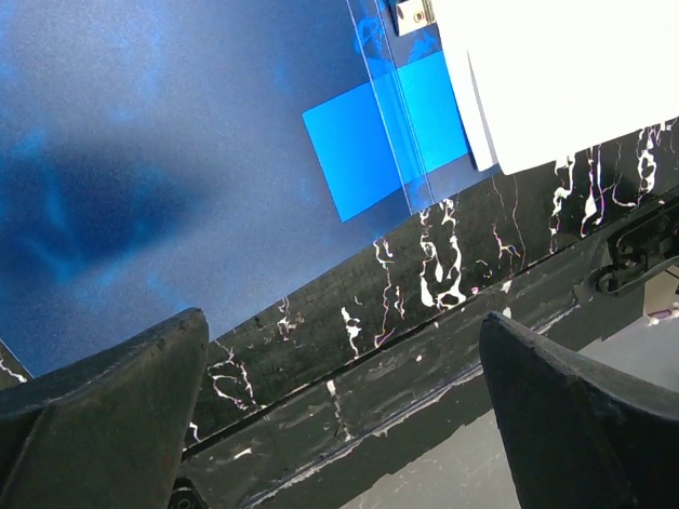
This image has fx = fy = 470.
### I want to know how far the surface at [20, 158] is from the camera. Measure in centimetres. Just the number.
22.1

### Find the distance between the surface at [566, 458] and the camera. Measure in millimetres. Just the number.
89

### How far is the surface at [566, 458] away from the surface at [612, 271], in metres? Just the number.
0.410

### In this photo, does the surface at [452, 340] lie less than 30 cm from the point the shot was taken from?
no

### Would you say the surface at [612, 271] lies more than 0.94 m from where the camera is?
no

